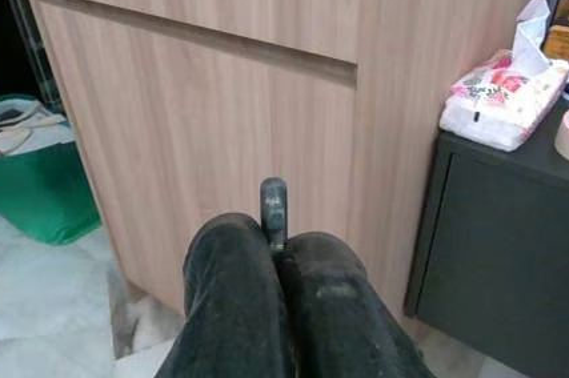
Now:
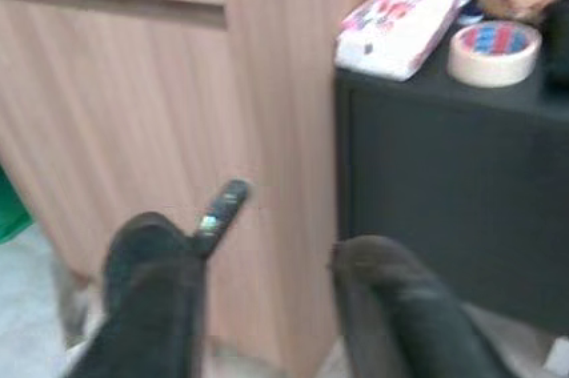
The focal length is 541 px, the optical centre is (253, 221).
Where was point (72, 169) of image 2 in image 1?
[157, 189]
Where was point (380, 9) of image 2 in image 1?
[493, 79]
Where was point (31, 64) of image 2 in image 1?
[141, 87]
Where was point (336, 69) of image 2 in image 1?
[439, 131]
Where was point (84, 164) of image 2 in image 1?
[170, 186]
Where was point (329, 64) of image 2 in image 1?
[434, 125]
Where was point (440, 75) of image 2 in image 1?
[546, 151]
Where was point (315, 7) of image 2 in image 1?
[431, 70]
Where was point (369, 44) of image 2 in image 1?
[478, 111]
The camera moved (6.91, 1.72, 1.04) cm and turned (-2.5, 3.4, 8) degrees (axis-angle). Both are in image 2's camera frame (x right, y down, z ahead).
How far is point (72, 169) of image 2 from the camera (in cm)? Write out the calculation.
Same point in image 1: (157, 189)
Lens distortion: small
Without the rotation = (157, 189) rotated by (2.5, -3.4, -8) degrees = (118, 181)
Parallax in x = 118 − 72 = 46 px
Pixels from centre = 118 − 253 = -135 px
Depth = (focal length × move right − pixels from centre × move ahead) ÷ parallax = (541 × 6.91 − (-135) × 1.04) ÷ 46 = (3738.31 − (-140.4)) ÷ 46 = 3878.71 ÷ 46 = 84.3 cm
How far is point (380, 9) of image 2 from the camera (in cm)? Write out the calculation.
Same point in image 1: (493, 79)
Lens distortion: small
Without the rotation = (493, 79) rotated by (2.5, -3.4, -8) degrees = (435, 27)
Parallax in x = 435 − 380 = 55 px
Pixels from centre = 435 − 253 = 182 px
Depth = (focal length × move right − pixels from centre × move ahead) ÷ parallax = (541 × 6.91 − 182 × 1.04) ÷ 55 = (3738.31 − 189.28) ÷ 55 = 3549.03 ÷ 55 = 64.5 cm
